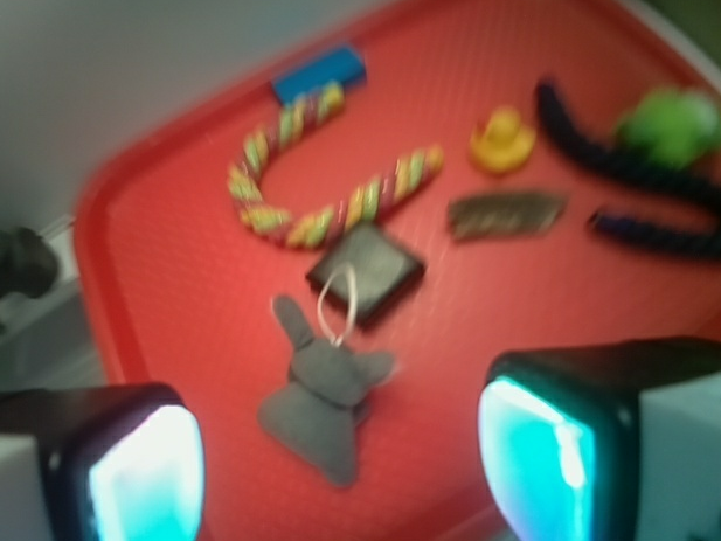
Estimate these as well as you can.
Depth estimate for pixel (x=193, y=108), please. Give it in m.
0.269 metres

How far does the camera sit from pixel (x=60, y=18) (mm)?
199 millimetres

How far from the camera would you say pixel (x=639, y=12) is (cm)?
24.5 centimetres

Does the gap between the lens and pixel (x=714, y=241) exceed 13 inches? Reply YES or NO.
NO

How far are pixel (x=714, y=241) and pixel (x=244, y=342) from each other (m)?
0.257 metres

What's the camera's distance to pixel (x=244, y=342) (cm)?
21.4 centimetres

